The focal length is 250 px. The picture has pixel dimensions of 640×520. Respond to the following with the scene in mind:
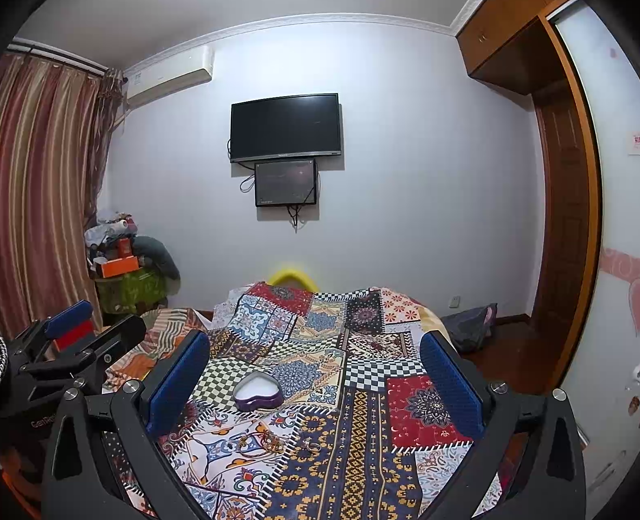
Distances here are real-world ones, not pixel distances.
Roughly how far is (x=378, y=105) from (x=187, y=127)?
1381 mm

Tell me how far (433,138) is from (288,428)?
1768 mm

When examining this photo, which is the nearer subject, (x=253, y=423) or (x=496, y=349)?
(x=253, y=423)

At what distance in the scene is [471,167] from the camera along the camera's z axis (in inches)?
57.68

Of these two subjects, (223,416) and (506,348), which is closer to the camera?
(223,416)

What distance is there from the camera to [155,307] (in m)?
1.592

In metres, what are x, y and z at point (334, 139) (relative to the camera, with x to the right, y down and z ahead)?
(0.090, -0.748, 1.427)

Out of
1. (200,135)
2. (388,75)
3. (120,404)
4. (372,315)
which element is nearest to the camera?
(120,404)

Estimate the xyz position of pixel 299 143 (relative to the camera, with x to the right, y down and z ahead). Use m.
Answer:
(-0.123, -0.720, 1.439)

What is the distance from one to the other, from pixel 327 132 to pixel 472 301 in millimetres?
1606

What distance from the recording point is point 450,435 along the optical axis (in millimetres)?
283

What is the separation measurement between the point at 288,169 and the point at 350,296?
90.4 cm

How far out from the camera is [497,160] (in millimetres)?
1434

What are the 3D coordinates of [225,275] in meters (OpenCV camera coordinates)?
(-0.675, 0.107, 1.711)

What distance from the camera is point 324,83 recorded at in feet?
4.606

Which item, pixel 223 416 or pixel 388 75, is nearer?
pixel 223 416

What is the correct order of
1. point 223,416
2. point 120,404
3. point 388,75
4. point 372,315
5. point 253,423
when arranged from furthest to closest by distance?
point 388,75 → point 372,315 → point 223,416 → point 253,423 → point 120,404

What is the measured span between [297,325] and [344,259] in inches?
34.53

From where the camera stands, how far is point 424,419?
1.100ft

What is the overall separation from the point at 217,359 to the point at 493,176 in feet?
6.535

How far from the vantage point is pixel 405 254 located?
63.86 inches

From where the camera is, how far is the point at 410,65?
132.8 centimetres

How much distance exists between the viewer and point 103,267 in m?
1.163
